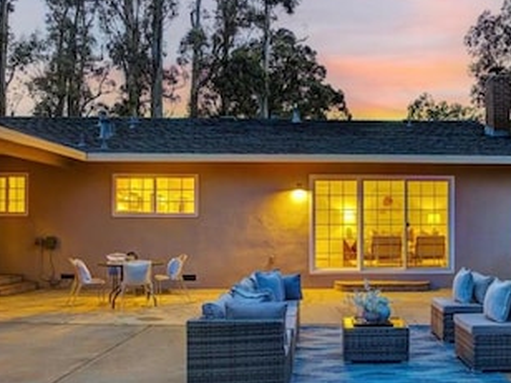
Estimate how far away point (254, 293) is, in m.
5.51
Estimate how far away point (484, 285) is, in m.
7.01
